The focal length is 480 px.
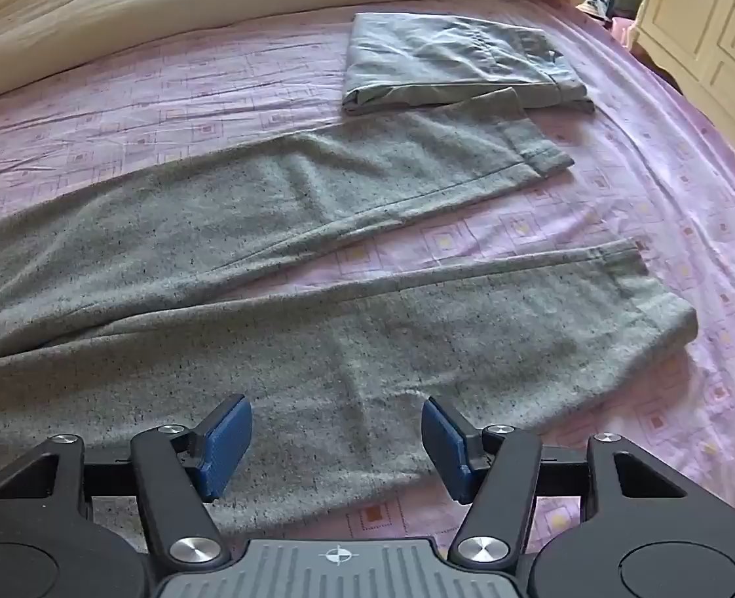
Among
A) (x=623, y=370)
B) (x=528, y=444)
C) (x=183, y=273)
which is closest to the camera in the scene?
(x=528, y=444)

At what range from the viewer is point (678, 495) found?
6.7cm

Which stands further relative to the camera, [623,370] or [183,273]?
[183,273]

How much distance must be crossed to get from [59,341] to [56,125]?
0.38 metres

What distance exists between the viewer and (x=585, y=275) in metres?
0.43

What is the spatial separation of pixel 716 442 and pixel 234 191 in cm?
51.8

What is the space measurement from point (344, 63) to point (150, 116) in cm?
27.1

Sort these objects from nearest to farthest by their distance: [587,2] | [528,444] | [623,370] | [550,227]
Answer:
[528,444]
[623,370]
[550,227]
[587,2]

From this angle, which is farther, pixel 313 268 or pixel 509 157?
pixel 509 157

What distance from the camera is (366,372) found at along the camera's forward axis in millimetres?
370

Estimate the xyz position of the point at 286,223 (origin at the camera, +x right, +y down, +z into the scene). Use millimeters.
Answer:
(-75, -71, 448)

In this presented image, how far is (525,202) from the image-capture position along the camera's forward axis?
479 mm

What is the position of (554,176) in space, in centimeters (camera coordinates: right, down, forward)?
(20.8, -13.4, 50.0)

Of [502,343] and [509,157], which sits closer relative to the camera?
[502,343]

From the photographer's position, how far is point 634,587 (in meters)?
0.05

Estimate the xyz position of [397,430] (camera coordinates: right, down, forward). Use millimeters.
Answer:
(22, 95, 345)

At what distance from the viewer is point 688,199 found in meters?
0.51

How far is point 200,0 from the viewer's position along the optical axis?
65.2 centimetres

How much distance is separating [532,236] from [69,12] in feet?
2.75

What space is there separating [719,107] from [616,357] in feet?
5.85

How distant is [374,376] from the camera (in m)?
0.37

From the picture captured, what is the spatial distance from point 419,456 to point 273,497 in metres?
0.11

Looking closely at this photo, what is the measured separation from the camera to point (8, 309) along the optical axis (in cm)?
36.9
